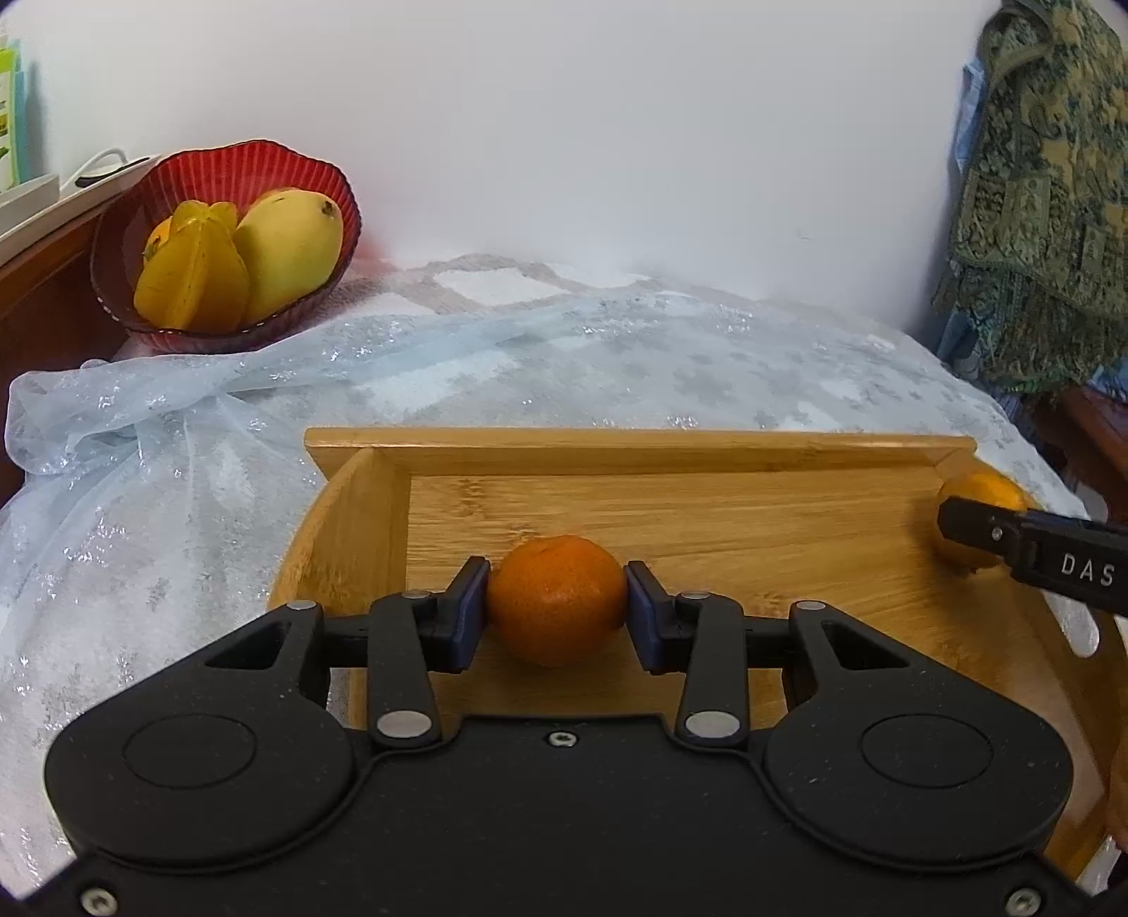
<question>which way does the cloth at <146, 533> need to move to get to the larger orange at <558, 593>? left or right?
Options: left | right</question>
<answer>right</answer>
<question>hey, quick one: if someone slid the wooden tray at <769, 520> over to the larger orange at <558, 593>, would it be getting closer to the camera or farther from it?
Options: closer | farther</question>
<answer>closer</answer>
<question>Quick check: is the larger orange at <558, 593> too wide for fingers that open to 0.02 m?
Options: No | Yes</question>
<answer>Yes</answer>
